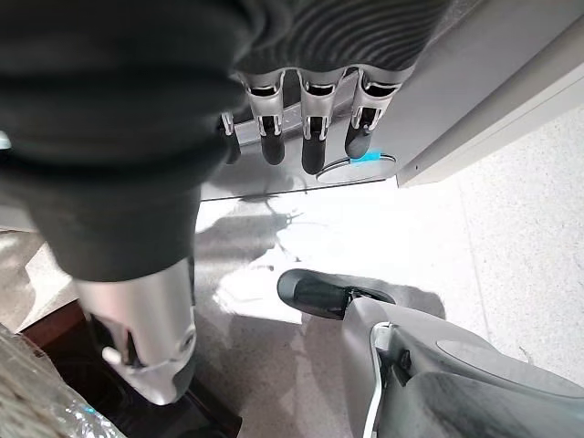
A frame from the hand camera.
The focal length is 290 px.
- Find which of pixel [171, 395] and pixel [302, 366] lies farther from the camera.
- Pixel [302, 366].
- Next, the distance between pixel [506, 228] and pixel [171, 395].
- Approximately 0.595 metres.
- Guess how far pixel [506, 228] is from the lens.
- Approximately 0.503 metres.
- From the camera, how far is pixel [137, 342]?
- Approximately 0.082 metres.
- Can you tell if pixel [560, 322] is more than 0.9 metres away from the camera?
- No.
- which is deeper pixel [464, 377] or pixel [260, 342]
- Pixel [260, 342].
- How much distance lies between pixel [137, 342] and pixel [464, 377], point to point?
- Approximately 0.145 metres.
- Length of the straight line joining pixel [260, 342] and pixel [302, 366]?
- Approximately 0.087 metres.
